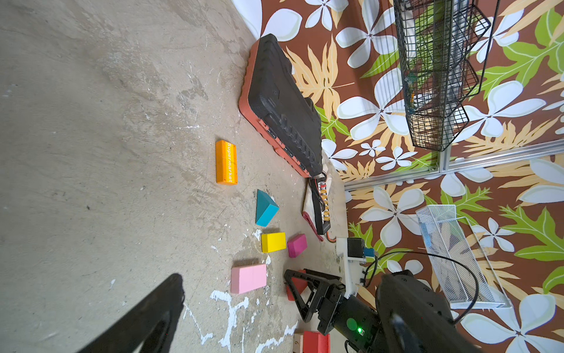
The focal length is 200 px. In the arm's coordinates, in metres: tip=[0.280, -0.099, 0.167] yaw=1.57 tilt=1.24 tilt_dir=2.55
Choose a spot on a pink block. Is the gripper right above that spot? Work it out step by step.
Pink block: at (247, 276)
Spot straight below the gripper: (121, 284)
Offset right in the image ~ 0.144 m
Offset up in the image ~ 0.004 m
Image right, in the arm's axes = (cos(yaw), sin(yaw)) = (cos(1.57), sin(1.57)) = (0.001, 1.000)
Image up, in the arm's axes = (-sin(yaw), cos(yaw)) = (-1.000, 0.001)
Move = offset right * image right + offset up * image up = 0.144 * (0.001, 1.000) + 0.004 * (-1.000, 0.001) = (-0.004, 0.144) m
Target = tip + move = (0.280, -0.099) + (-0.004, 0.144) = (0.276, 0.045) m
Distance to move = sqrt((-0.004)**2 + 0.144**2) = 0.144 m
Lined up (within 0.02 m)? 0.144 >= 0.02, so no
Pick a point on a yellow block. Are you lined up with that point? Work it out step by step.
Yellow block: at (226, 150)
Spot straight below the gripper: (121, 284)
Offset right in the image ~ 0.078 m
Offset up in the image ~ 0.159 m
Image right, in the arm's axes = (cos(yaw), sin(yaw)) = (cos(1.57), sin(1.57)) = (0.001, 1.000)
Image up, in the arm's axes = (-sin(yaw), cos(yaw)) = (-1.000, 0.001)
Move = offset right * image right + offset up * image up = 0.078 * (0.001, 1.000) + 0.159 * (-1.000, 0.001) = (-0.159, 0.078) m
Target = tip + move = (0.280, -0.099) + (-0.159, 0.078) = (0.121, -0.021) m
Distance to move = sqrt((-0.159)**2 + 0.078**2) = 0.177 m
Lined up (within 0.02 m)? 0.177 >= 0.02, so no
